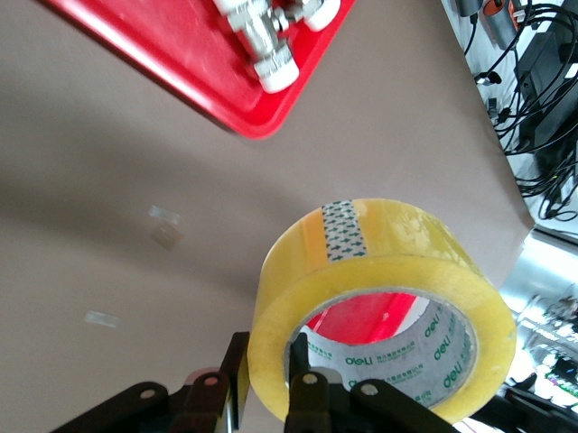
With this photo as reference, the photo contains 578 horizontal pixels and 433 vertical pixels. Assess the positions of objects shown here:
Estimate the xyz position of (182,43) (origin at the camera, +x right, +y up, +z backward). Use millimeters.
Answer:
(-100, 162, -318)

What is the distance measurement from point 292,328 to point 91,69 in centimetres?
28.1

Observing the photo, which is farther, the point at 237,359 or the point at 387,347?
the point at 387,347

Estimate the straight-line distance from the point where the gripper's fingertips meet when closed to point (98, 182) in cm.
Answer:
25.2

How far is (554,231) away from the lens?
1.08 metres

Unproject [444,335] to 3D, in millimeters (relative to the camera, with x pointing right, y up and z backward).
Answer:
(73, -55, -166)

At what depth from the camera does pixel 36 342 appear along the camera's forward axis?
34.7 cm

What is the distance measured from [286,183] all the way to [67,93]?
0.25 m

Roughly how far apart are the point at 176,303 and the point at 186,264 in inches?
2.09

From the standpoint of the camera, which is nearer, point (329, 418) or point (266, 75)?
point (329, 418)

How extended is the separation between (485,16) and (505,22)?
0.05 m

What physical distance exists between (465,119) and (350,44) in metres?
0.32

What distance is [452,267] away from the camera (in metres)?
0.12

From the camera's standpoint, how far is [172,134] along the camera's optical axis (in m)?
0.35

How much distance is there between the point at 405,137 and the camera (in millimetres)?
556

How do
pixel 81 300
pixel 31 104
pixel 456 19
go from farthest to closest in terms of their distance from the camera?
1. pixel 456 19
2. pixel 81 300
3. pixel 31 104

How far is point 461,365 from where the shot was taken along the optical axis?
150mm

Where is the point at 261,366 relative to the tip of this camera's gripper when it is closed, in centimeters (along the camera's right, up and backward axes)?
(-0.2, 0.2, 2.2)

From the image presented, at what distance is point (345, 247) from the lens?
125 millimetres

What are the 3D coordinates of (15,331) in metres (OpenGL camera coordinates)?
(-0.264, -0.106, -0.332)

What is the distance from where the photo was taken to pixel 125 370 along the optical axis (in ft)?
1.38

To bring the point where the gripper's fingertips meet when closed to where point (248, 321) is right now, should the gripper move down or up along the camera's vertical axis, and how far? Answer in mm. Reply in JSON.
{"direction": "down", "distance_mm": 86}

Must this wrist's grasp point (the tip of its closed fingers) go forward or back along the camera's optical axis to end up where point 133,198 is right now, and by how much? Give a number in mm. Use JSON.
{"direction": "forward", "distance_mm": 184}

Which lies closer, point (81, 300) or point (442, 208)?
point (81, 300)

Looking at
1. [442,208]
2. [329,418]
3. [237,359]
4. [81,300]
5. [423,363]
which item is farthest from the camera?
[442,208]

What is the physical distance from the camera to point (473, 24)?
551mm

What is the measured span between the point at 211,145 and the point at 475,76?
504mm
